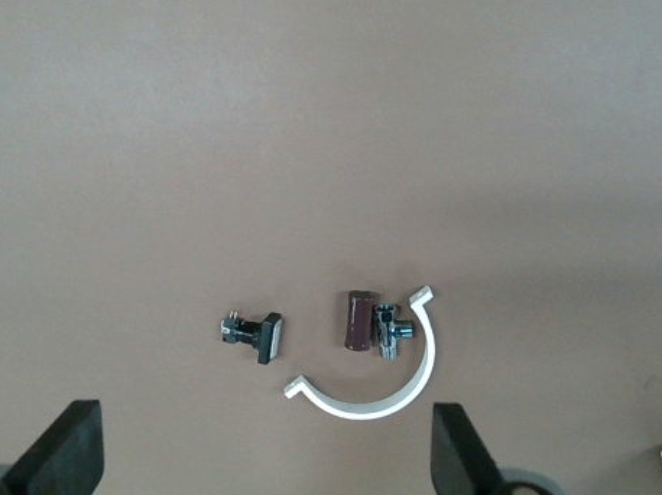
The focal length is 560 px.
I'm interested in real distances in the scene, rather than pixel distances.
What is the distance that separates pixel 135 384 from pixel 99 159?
0.265 metres

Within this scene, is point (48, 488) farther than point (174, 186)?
No

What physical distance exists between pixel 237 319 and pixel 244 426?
0.133 meters

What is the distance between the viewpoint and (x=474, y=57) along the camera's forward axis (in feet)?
1.887

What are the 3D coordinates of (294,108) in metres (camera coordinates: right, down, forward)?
(-0.039, -0.147, 0.587)

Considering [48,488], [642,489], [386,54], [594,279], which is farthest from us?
[642,489]

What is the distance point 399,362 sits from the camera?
643mm

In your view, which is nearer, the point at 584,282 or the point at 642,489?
the point at 584,282

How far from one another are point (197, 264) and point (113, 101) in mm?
200

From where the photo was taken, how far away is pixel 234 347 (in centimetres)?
64.2

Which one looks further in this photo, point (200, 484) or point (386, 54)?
point (200, 484)

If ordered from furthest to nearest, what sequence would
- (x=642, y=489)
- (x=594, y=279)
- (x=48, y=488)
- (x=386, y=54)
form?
(x=642, y=489), (x=594, y=279), (x=386, y=54), (x=48, y=488)

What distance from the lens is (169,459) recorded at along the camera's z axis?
0.671 m

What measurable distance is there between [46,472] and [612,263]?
61.9 cm

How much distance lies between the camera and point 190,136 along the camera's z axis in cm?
59.4

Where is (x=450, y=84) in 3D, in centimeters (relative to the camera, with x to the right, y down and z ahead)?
(12.3, -17.0, 58.1)

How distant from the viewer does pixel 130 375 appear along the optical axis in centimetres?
65.0

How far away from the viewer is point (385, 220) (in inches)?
24.02

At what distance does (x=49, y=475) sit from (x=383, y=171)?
1.680ft

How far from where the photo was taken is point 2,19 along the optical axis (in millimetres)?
570

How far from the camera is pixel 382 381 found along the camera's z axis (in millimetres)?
647

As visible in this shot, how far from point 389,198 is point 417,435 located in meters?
0.277

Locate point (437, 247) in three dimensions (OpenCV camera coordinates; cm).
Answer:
(11.4, 0.0, 61.5)
